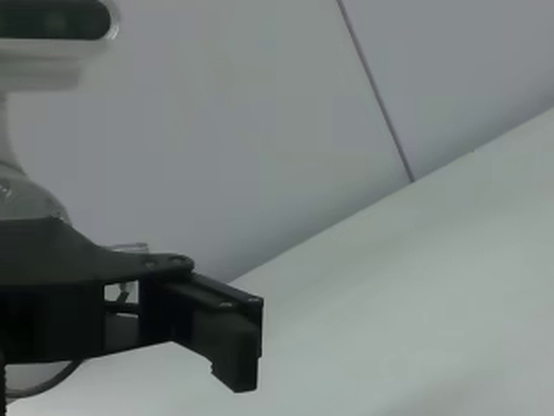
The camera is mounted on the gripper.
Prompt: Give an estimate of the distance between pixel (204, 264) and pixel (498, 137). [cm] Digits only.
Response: 28.0

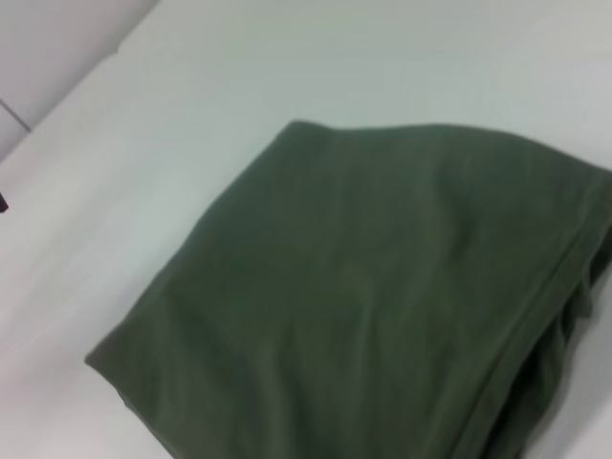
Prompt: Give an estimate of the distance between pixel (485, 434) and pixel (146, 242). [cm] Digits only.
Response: 34.0

